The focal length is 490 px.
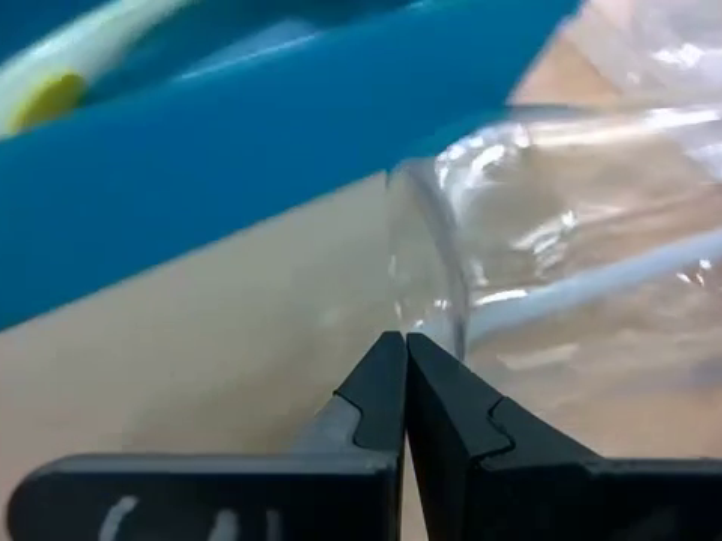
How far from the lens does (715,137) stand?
0.173m

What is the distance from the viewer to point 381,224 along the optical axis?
0.480 ft

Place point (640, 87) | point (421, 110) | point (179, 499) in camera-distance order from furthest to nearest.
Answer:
point (640, 87)
point (421, 110)
point (179, 499)

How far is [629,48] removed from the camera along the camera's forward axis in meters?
0.189

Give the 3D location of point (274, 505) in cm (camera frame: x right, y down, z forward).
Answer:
(-0.6, 1.7, 3.5)

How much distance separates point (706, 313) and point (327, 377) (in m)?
0.114

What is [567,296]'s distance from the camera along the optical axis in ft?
0.453

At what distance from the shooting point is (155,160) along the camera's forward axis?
110mm

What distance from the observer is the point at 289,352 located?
0.125m

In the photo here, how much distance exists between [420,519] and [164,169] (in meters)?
0.100

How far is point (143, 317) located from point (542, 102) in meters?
0.153

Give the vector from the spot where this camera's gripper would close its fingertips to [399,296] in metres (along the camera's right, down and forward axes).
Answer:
(-0.001, -0.013, 0.025)

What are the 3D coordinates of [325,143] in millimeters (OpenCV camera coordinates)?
(-10, -35, 135)

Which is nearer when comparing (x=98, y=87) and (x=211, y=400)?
(x=211, y=400)

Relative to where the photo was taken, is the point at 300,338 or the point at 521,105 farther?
the point at 521,105

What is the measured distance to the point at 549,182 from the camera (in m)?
0.160

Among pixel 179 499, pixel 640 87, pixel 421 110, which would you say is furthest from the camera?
pixel 640 87

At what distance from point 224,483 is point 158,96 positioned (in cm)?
8.8

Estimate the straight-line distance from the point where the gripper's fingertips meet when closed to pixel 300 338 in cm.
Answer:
3.2

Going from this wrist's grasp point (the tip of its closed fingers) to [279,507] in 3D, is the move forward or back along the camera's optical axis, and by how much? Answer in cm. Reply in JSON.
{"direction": "back", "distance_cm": 7.4}

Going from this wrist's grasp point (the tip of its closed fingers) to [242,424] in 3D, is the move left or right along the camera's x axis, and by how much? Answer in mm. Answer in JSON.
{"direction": "left", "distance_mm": 40}

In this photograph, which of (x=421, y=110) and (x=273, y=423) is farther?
(x=421, y=110)

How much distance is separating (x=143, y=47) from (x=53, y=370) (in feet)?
0.423

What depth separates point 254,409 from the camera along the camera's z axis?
0.389ft

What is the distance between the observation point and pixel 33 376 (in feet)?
0.388

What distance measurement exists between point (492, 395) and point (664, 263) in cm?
10.4

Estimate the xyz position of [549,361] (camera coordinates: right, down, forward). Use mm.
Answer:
(52, 25, 133)
